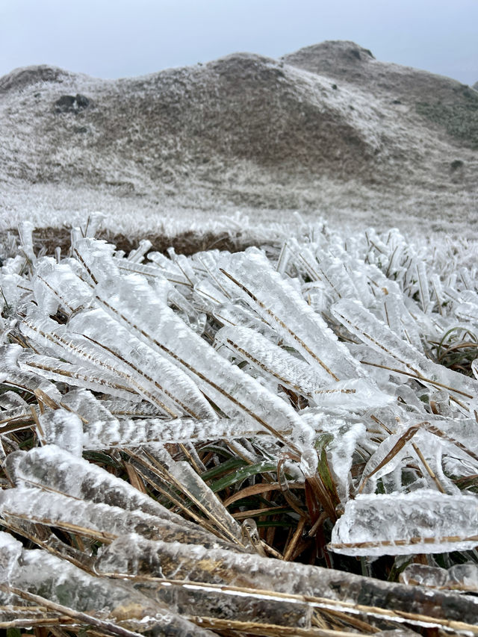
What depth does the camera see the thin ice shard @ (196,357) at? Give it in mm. I'd say 312 millimetres.
